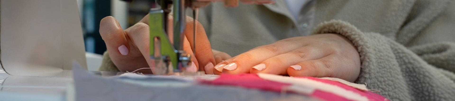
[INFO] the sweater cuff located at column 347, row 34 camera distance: 0.595 meters
